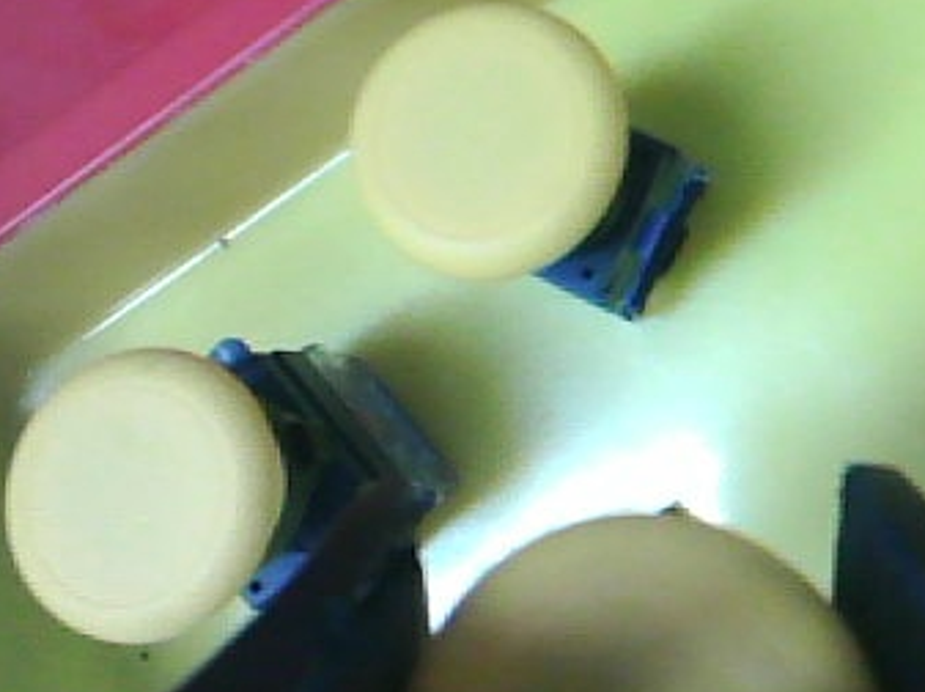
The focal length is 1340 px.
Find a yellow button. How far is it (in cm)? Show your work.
Position in the image: (487, 127)
Endpoints: (352, 142), (627, 142)
Apparent span = 627 - 352 = 275 px
Real span ≈ 3.7 cm
Depth = focal length * real span / apparent span = 1340 * 3.7 / 275 = 18.0 cm
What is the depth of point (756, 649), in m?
0.095
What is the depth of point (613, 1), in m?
0.258
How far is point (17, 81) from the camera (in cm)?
27.8
